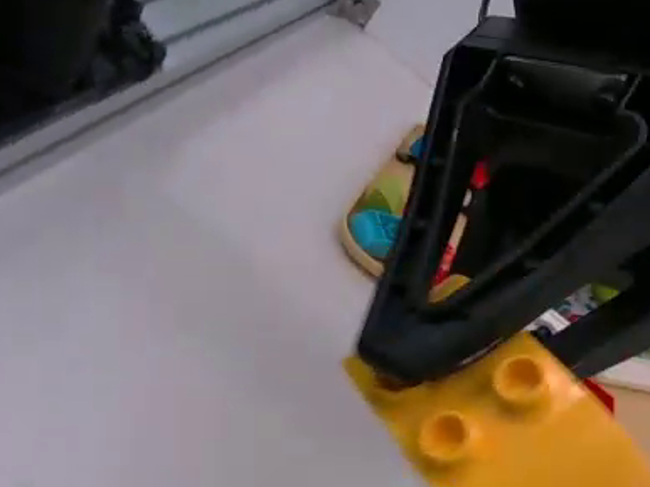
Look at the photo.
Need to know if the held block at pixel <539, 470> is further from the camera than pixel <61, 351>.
no

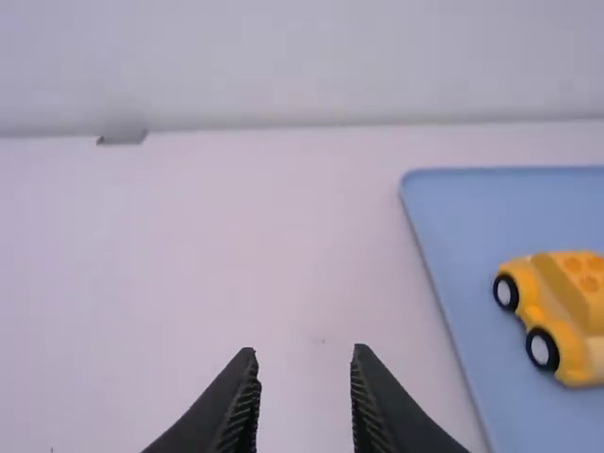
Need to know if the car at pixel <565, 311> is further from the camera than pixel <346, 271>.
no

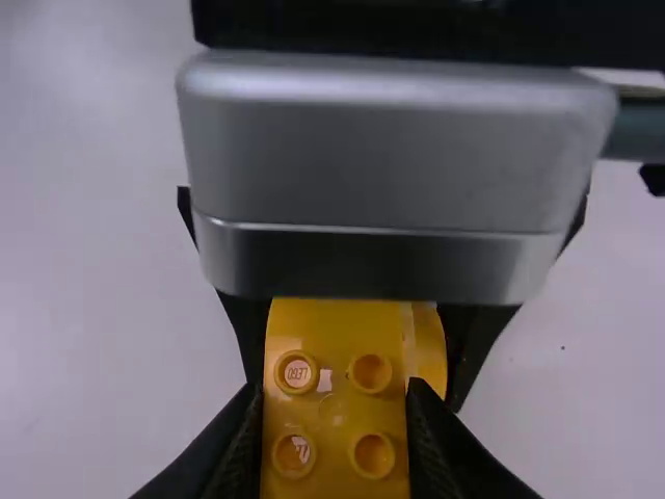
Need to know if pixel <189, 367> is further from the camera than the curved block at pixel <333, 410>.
yes

